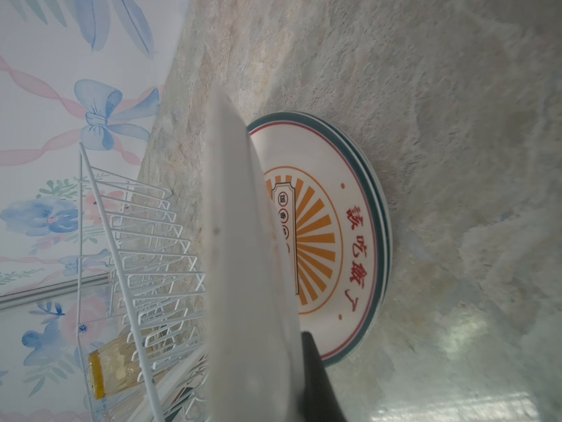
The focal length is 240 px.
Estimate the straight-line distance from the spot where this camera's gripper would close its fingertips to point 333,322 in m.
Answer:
0.078

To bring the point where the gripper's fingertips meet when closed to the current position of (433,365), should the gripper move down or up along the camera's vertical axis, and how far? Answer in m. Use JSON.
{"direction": "down", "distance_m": 0.036}

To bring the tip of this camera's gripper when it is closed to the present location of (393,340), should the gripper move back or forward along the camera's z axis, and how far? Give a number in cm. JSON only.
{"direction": "forward", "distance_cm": 6.1}

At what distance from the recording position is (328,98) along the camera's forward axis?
176 millimetres

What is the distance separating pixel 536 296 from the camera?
0.351 ft

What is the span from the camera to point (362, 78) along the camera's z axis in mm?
156

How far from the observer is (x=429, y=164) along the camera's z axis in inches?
5.24

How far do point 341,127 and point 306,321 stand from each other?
0.140 meters

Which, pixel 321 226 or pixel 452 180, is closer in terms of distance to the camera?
pixel 452 180

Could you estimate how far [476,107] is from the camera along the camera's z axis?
0.117 meters

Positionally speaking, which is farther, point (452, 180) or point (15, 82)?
point (15, 82)

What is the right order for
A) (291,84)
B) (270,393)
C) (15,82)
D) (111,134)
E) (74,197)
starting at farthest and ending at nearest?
1. (74,197)
2. (111,134)
3. (15,82)
4. (291,84)
5. (270,393)

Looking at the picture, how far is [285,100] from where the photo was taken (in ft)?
0.677

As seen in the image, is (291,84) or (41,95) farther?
(41,95)

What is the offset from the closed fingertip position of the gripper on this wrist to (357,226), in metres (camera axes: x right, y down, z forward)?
(0.046, -0.042, 0.048)

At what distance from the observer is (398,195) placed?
0.477 ft

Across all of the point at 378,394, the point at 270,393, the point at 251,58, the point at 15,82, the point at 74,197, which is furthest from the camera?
the point at 74,197

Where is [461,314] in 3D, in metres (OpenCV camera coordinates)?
(0.099, 0.053, 0.128)

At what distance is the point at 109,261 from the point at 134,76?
670mm

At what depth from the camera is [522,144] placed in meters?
0.107

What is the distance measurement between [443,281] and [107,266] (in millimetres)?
1022

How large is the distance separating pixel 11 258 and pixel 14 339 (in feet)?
0.913

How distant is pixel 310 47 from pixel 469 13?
0.101m

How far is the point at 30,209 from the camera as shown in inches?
20.21

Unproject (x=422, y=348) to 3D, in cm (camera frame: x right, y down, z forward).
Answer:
(8.6, 7.9, 14.3)

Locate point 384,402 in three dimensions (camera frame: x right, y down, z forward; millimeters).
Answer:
(72, 124, 162)

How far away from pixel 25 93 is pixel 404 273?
528 mm
